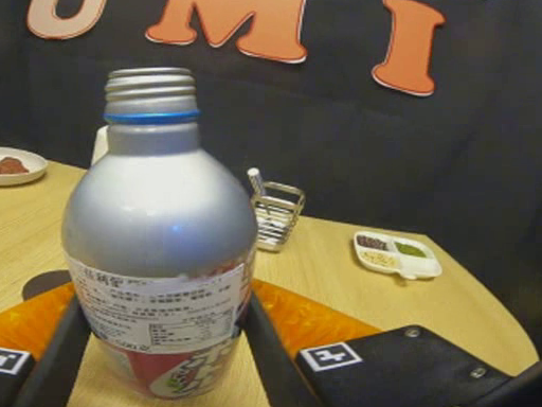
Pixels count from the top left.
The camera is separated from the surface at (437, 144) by 80.2 centimetres.
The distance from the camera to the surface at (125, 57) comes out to 71.3 centimetres.
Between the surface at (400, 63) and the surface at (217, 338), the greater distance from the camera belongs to the surface at (400, 63).
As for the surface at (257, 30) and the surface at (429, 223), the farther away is the surface at (429, 223).
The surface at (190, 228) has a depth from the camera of 9.3 centimetres.
